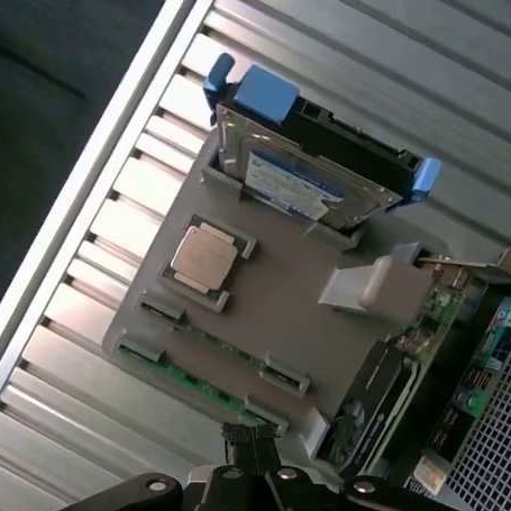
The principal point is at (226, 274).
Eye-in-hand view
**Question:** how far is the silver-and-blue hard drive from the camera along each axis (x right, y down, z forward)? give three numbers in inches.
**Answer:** 1.7, -2.1, 10.4

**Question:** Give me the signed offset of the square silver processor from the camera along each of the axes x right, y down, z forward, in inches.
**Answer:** -0.7, -0.6, 13.6

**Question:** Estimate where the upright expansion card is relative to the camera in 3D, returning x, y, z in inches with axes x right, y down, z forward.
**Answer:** 4.3, 2.7, 11.1

